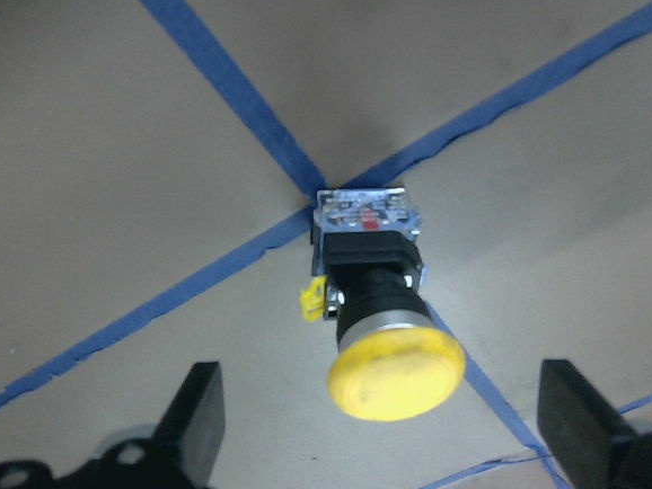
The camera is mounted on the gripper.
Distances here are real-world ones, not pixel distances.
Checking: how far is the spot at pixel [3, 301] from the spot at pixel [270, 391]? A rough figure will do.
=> 0.13 meters
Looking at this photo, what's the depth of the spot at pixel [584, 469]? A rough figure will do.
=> 0.11 meters
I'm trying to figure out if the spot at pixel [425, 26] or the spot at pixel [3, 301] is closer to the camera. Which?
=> The spot at pixel [425, 26]
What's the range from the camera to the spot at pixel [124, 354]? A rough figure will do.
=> 0.24 meters
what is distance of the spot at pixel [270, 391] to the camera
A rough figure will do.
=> 0.27 meters
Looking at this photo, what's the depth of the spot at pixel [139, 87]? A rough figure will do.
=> 0.16 meters
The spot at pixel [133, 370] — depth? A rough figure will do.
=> 0.25 meters
